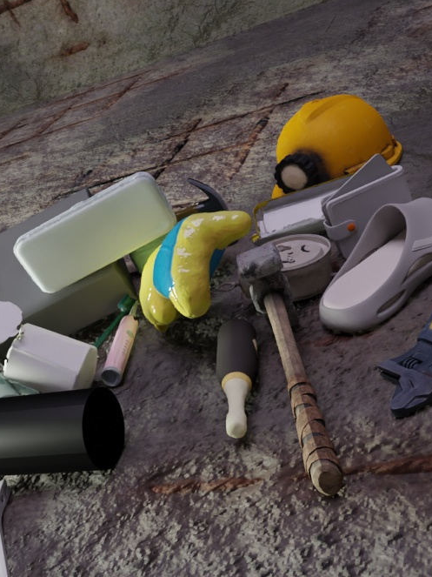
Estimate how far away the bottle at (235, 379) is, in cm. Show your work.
Edge pixels: (237, 319), (237, 439)
Actual span ≈ 13.0 cm
Span in pixels = 439 − 319 = 120 px
Focal length ≈ 800 px
Depth = focal length × actual span ÷ span in pixels = 800 × 13.0 ÷ 120 = 86.7 cm
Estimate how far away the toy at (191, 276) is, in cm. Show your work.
Edge pixels: (225, 210), (161, 331)
Actual span ≈ 16.9 cm
Span in pixels = √((225 − 161)² + (331 − 210)²) = 137 px
Depth = focal length × actual span ÷ span in pixels = 800 × 16.9 ÷ 137 = 98.7 cm
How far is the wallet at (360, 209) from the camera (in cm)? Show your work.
Edge pixels: (327, 235), (403, 168)
Actual span ≈ 13.1 cm
Span in pixels = √((403 − 327)² + (235 − 168)²) = 101 px
Depth = focal length × actual span ÷ span in pixels = 800 × 13.1 ÷ 101 = 103.8 cm
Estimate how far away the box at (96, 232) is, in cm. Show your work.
Edge pixels: (25, 270), (164, 196)
Actual span ≈ 21.5 cm
Span in pixels = √((164 − 25)² + (270 − 196)²) = 157 px
Depth = focal length × actual span ÷ span in pixels = 800 × 21.5 ÷ 157 = 109.6 cm
